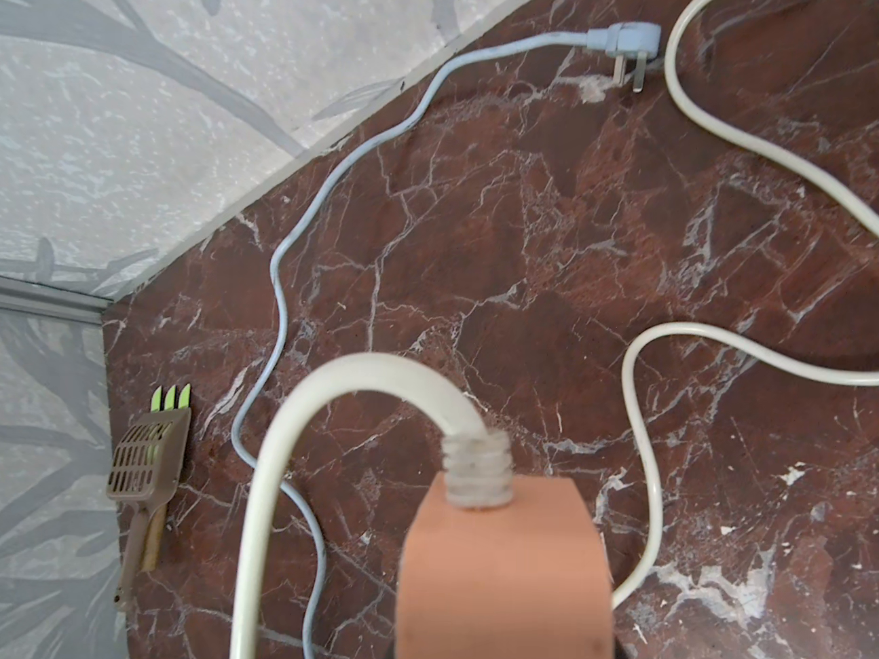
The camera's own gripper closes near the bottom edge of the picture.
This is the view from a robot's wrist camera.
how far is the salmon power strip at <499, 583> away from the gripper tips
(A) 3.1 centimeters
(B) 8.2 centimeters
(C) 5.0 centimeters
A
